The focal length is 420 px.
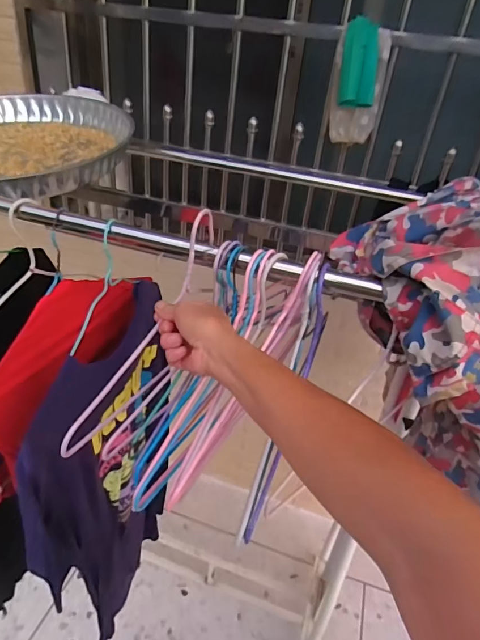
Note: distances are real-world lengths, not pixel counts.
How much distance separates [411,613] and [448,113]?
3.221 ft

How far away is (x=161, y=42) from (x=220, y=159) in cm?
29.7

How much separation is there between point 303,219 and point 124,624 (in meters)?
1.292

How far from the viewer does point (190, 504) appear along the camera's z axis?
1563 millimetres

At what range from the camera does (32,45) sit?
43.49 inches

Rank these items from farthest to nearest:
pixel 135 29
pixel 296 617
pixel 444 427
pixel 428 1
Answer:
pixel 296 617, pixel 135 29, pixel 428 1, pixel 444 427

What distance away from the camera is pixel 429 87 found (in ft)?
2.936

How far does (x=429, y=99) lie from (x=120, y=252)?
905 mm

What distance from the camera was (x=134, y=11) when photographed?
977 mm

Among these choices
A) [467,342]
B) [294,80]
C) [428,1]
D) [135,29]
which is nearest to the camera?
[467,342]

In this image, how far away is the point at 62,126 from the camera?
0.984 metres

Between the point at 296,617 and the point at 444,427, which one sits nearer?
the point at 444,427

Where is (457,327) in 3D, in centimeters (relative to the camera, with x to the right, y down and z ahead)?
(20.5, 0.7, 39.4)

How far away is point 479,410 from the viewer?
42.3 cm

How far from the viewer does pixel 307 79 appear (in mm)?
1085

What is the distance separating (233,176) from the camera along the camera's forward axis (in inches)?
43.25

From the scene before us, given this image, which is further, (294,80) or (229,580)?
(229,580)

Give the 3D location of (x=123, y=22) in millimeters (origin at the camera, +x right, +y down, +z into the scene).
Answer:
(-280, -718, 993)

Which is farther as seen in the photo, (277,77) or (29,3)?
(29,3)

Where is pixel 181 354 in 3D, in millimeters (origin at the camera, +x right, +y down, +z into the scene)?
(-62, 37, 443)

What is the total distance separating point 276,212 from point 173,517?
3.759 feet

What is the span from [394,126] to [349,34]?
21.2 centimetres

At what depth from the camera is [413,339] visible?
16.74 inches
